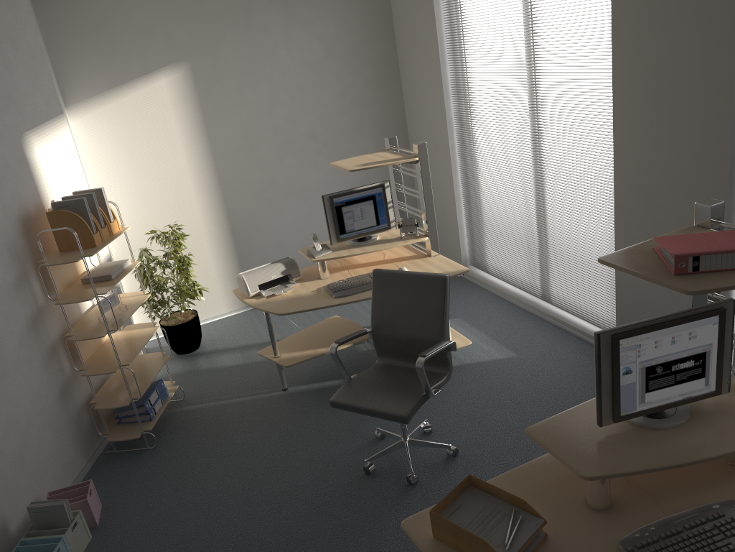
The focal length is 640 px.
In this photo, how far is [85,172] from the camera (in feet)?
16.3

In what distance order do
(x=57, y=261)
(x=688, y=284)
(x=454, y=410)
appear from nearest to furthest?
(x=688, y=284) → (x=57, y=261) → (x=454, y=410)

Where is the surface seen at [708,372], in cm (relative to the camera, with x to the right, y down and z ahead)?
(121, 34, 227)

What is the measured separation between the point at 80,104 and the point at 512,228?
367cm

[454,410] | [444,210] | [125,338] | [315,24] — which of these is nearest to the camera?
[454,410]

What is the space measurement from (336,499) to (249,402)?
52.3 inches

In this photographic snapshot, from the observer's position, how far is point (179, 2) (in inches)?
206

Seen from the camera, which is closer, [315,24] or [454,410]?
[454,410]

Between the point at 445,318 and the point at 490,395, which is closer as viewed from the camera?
the point at 445,318

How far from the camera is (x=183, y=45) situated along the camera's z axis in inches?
210

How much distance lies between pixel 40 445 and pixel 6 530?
505 millimetres

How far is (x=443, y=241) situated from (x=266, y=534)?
3.69 metres

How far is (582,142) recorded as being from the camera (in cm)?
425

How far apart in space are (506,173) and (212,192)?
261 cm

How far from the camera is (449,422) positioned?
13.1ft

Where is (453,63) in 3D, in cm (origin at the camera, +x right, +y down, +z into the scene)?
(75, -184, 551)

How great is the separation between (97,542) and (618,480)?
277cm

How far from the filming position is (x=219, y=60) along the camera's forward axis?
5490 mm

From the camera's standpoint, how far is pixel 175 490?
3.81 metres

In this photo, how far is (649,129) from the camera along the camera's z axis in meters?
3.61

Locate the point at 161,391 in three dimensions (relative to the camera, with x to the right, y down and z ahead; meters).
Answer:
(-1.46, 0.82, 4.52)

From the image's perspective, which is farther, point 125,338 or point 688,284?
point 125,338

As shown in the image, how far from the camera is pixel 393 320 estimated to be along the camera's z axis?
12.1ft
